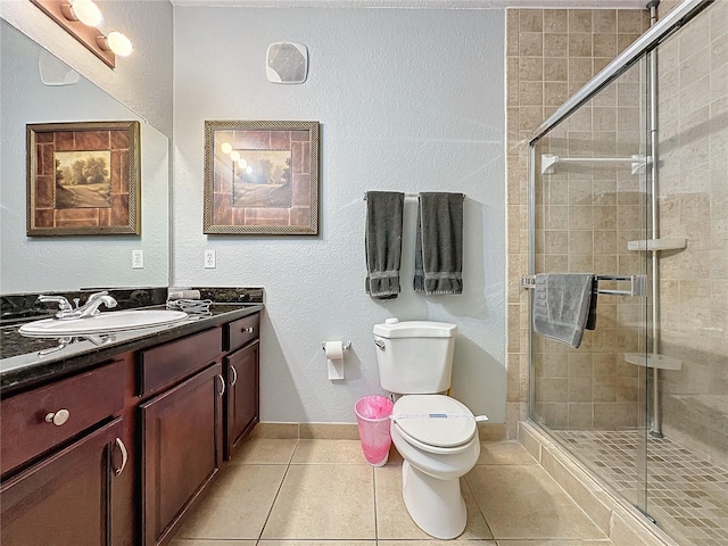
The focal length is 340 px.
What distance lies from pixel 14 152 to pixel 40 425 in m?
0.97

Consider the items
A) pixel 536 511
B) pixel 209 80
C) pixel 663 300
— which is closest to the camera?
pixel 536 511

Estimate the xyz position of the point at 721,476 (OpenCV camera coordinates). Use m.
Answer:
(1.47, 0.83, 1.40)

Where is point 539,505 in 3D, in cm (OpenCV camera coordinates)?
(72, 96, 141)

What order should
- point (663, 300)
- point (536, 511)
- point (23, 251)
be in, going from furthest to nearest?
point (663, 300), point (536, 511), point (23, 251)

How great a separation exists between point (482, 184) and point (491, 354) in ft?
3.20

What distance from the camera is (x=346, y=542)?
1.22 meters

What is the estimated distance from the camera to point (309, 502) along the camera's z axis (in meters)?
1.42

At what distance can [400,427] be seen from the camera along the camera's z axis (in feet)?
4.28

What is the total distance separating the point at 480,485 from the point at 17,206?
2079 mm

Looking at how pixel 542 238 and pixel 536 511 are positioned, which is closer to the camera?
pixel 536 511

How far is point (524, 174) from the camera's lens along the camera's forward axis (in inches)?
76.9

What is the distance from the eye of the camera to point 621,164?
5.13 feet

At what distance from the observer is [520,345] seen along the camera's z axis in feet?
6.41

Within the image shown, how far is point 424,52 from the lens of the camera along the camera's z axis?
1950 millimetres

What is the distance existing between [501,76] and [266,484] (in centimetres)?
244

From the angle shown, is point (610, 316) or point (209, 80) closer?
point (610, 316)

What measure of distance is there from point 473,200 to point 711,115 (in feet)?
3.54

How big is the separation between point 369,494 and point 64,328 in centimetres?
130

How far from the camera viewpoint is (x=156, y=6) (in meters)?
1.83

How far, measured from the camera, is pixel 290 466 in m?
1.68

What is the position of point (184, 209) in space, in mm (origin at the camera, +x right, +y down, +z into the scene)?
(-1035, -365, 1973)
